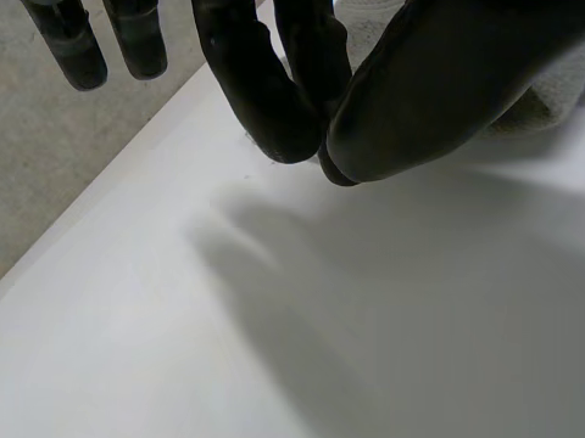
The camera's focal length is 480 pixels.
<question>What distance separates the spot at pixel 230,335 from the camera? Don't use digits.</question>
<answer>seventeen centimetres</answer>
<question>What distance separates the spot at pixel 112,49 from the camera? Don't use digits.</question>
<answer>fifty-five centimetres</answer>
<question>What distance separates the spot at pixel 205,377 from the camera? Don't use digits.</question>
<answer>seventeen centimetres</answer>
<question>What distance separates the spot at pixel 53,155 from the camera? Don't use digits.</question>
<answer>fifty-six centimetres</answer>
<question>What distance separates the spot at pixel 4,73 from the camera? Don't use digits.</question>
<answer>fifty-two centimetres</answer>
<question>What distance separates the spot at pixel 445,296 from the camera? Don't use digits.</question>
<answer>twelve centimetres</answer>
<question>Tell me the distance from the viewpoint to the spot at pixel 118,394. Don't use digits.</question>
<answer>twenty centimetres</answer>
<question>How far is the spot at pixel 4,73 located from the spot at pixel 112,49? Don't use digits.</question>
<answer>twelve centimetres</answer>
